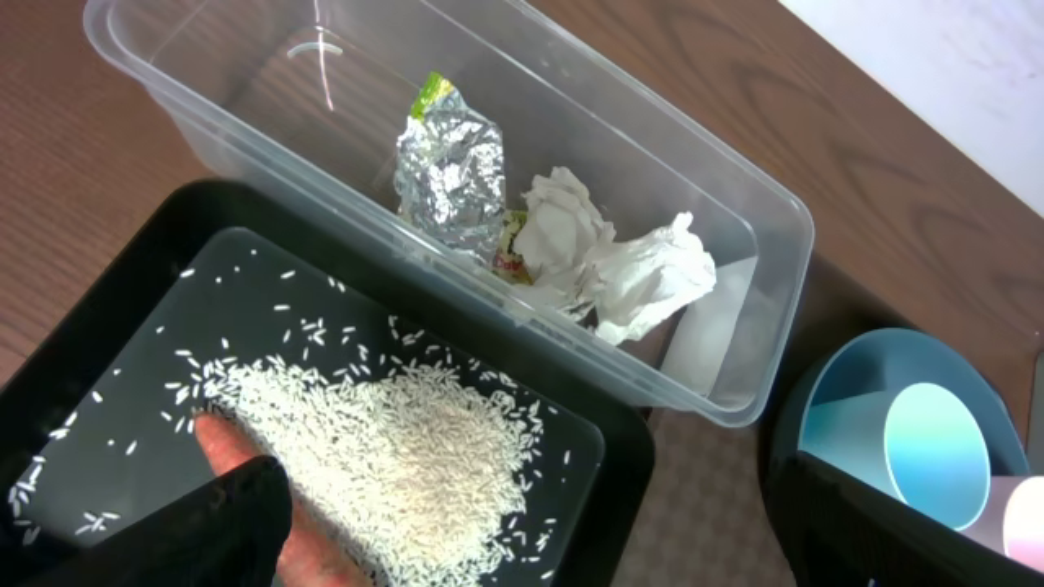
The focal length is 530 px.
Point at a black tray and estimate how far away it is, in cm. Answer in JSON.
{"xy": [219, 222], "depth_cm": 26.7}
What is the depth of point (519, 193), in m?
0.327
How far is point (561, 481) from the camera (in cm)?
30.2
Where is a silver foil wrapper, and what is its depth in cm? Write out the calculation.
Location: (451, 144)
Endpoints: (395, 172), (503, 172)
Size in the image = 503 - 395 = 108 px
Actual size ~ 5.8 cm
Distance = focal length * actual size / size in the image = 530 * 5.8 / 108 = 28.5 cm
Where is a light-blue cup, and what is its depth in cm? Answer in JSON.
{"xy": [933, 473], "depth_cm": 30.4}
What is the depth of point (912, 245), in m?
0.448
